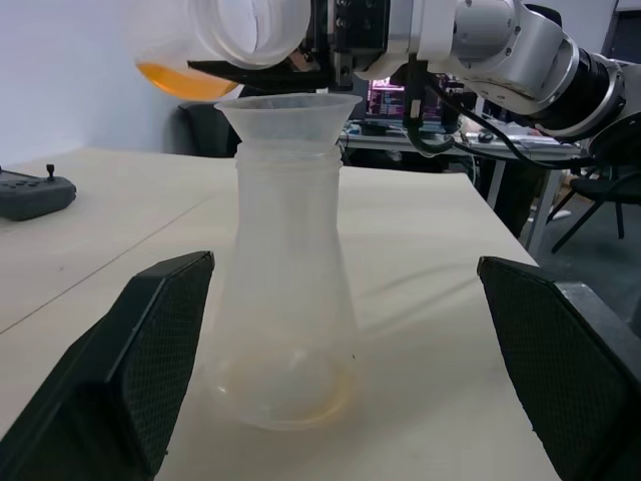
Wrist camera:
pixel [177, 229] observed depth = 0.43 metres.
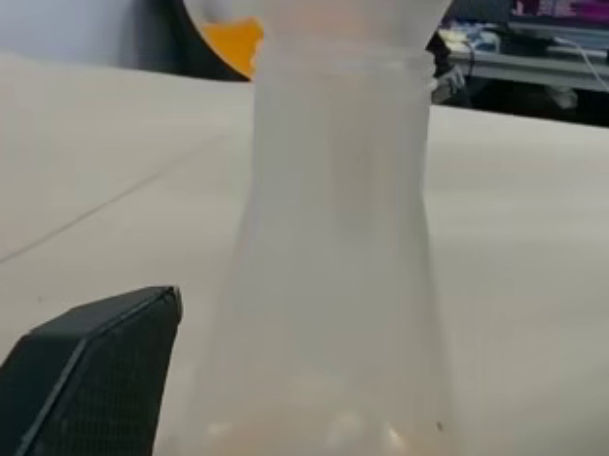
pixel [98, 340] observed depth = 0.08 metres.
